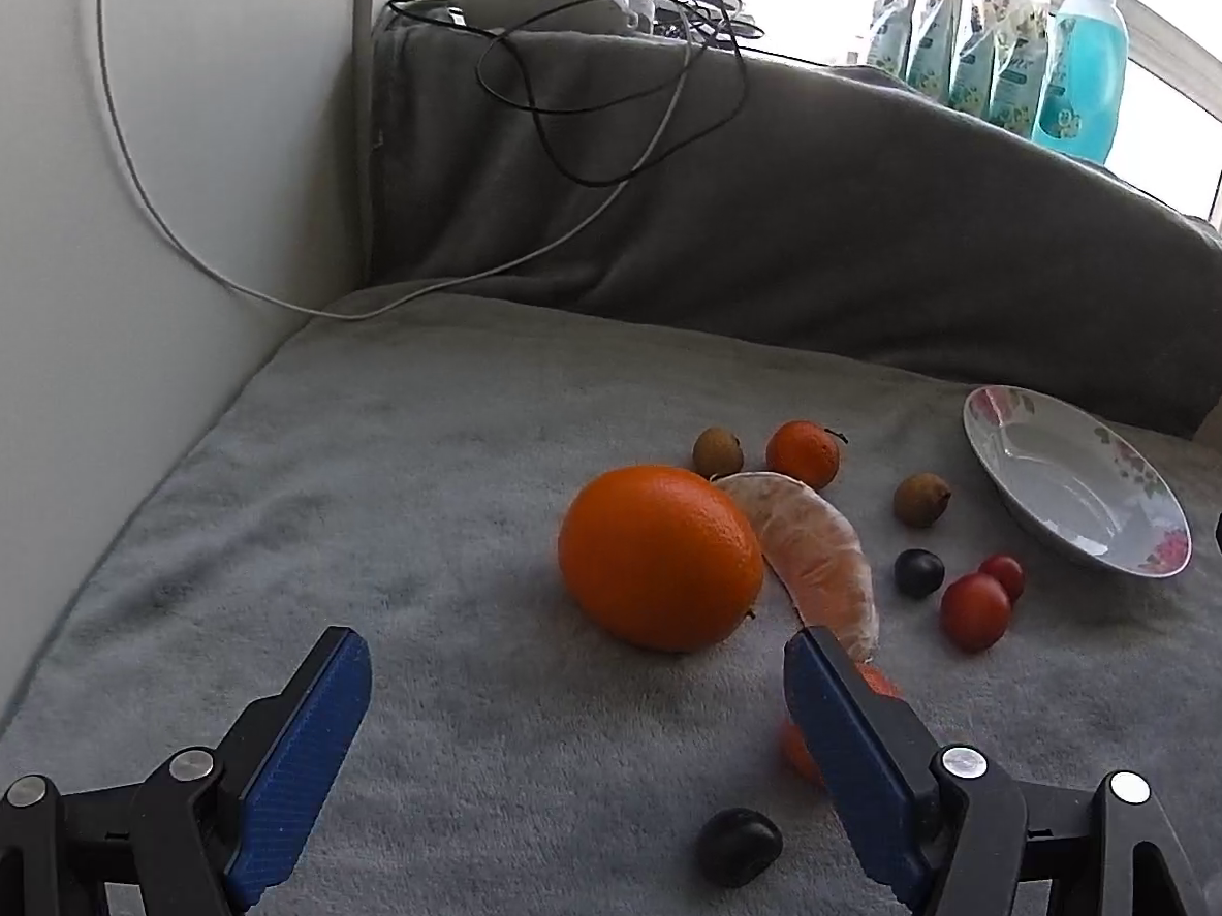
> Which is the smaller physical object here, the orange fruit near (656, 554) or the small red tomato near (972, 605)?
the small red tomato
> With the small red tomato near (972, 605) as reference, answer right or left: where is the orange fruit near (656, 554) in the image?
left
